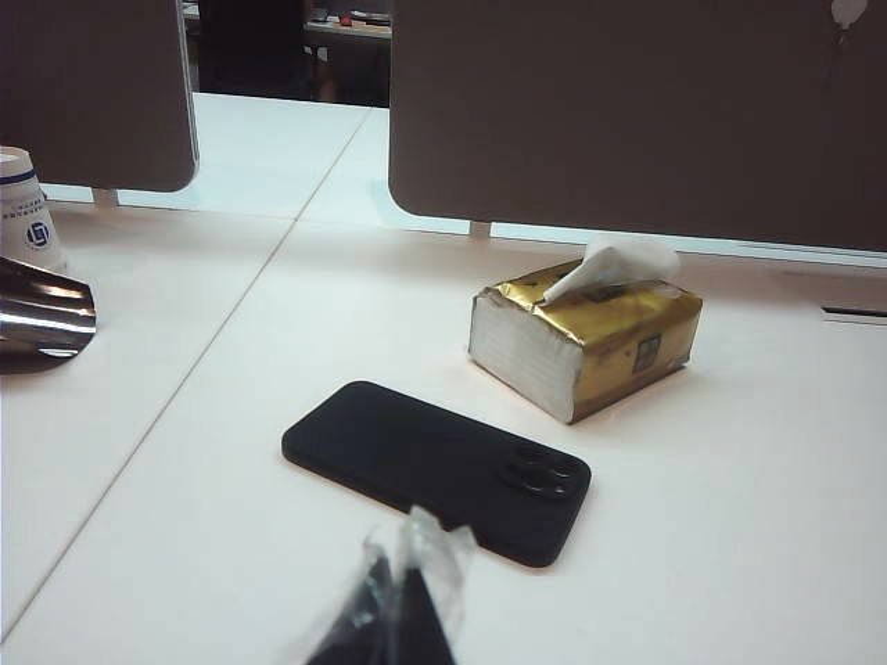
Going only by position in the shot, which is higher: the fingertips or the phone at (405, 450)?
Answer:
the phone at (405, 450)
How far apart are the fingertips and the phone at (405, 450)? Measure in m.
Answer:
0.254
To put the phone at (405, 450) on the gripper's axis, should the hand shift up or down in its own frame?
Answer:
down
